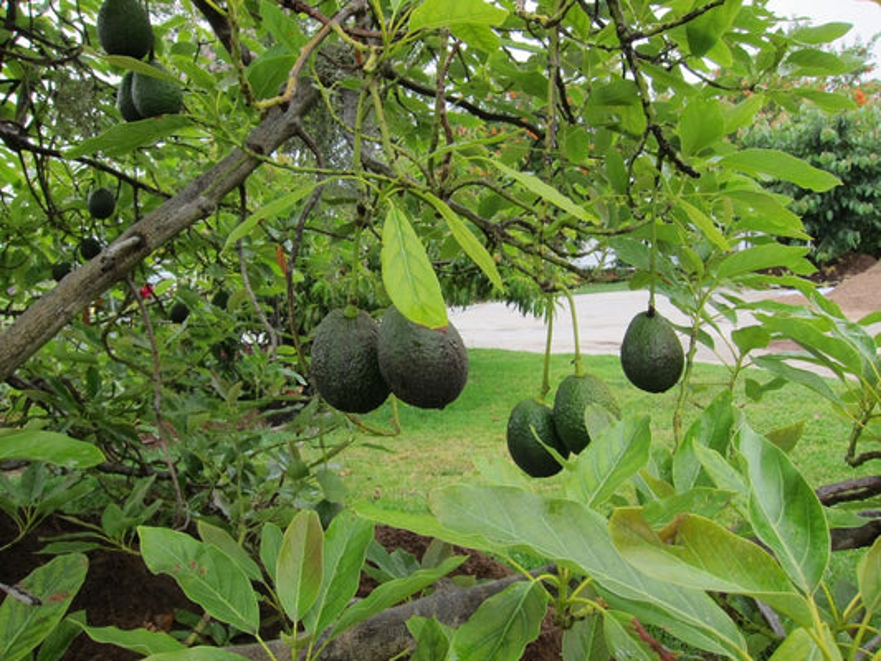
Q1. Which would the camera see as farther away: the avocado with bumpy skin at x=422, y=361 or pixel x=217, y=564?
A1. The avocado with bumpy skin at x=422, y=361

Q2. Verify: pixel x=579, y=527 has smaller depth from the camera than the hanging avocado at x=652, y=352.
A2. Yes

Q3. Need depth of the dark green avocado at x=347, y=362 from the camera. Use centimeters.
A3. ~88 centimeters

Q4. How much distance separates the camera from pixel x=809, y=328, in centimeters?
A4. ~92 centimeters

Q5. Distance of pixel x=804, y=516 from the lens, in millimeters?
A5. ~583 millimeters

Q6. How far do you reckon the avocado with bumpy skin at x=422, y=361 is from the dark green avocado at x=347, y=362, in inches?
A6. ~3 inches

